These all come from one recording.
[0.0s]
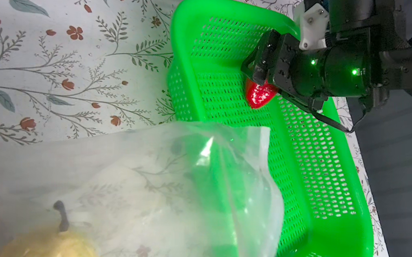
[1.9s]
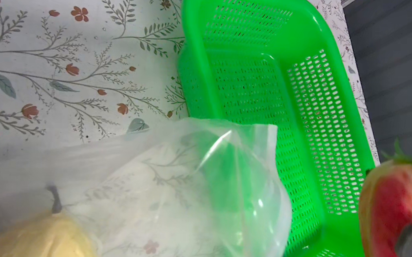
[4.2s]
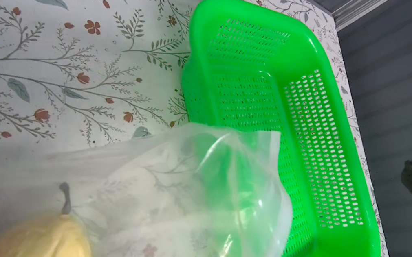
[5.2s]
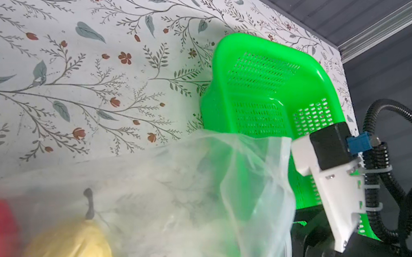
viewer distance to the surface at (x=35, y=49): 32 cm
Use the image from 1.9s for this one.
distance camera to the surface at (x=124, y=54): 33 cm
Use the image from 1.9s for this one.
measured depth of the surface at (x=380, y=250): 12 cm
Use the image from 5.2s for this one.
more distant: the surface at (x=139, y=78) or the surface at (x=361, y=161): The surface at (x=139, y=78)
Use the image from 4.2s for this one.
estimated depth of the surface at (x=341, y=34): 77 cm
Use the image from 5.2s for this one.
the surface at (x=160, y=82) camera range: 39 cm
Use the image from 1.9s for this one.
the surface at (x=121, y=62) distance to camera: 32 cm
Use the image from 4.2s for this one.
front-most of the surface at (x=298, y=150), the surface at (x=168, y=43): The surface at (x=168, y=43)
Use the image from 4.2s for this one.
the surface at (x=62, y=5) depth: 32 cm
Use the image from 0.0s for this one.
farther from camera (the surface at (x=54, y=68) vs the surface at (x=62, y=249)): The surface at (x=54, y=68)
